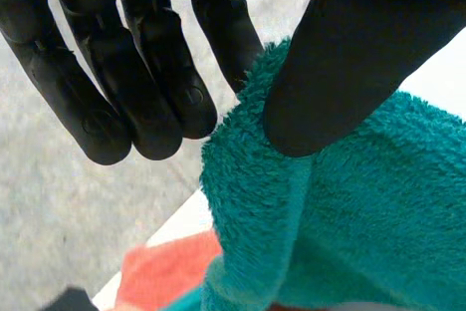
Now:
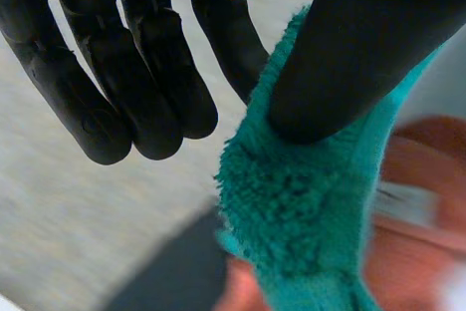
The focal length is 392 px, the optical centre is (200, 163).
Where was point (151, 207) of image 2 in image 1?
[3, 289]
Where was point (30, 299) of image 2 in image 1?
out of view
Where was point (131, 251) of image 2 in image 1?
out of view
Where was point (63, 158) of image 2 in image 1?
out of view
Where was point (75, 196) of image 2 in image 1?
out of view
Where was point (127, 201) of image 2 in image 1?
out of view
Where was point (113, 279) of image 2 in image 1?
out of view
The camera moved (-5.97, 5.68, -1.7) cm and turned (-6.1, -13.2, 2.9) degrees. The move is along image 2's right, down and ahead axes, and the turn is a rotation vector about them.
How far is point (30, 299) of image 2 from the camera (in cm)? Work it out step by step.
Same point in image 1: out of view, so can't triangulate
Estimated depth ≈ 61.6 cm
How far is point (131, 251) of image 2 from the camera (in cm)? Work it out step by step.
Same point in image 1: out of view, so can't triangulate
Estimated depth ≈ 64.6 cm
